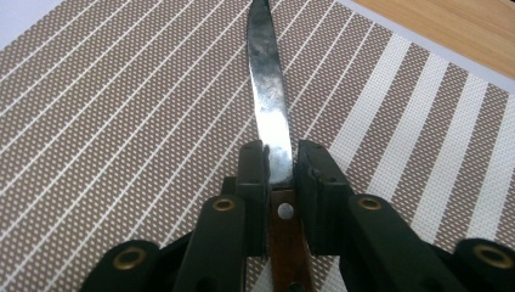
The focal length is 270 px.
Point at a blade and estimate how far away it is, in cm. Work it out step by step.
Pixel: (261, 43)
Opposite edges: (254, 95), (284, 91)
Apparent span = sqrt((284 - 254)^2 + (95 - 91)^2) = 30 px
True span ≈ 1.2 cm
Depth = focal length * true span / apparent span = 270 * 1.2 / 30 = 10.8 cm
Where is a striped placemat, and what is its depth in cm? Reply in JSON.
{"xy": [128, 124], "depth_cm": 11.6}
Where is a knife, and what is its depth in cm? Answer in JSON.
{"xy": [292, 276], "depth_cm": 7.9}
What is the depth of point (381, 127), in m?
0.128
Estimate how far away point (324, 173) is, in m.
0.076
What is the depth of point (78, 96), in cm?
11.9
